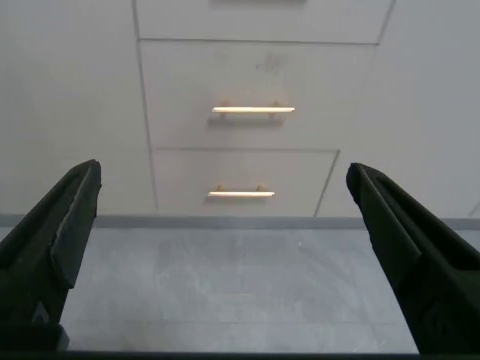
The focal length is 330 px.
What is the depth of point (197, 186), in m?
0.824
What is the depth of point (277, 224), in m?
0.933
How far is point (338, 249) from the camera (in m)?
0.873
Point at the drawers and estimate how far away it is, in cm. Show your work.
Position in the image: (183, 95)
Opposite edges: (145, 94), (357, 96)
Size in pixels = √((357 − 145)² + (96 − 94)²) = 212 px
Actual size ≈ 42.6 cm
Depth = focal length × actual size ÷ size in pixels = 330 × 42.6 ÷ 212 = 66.3 cm
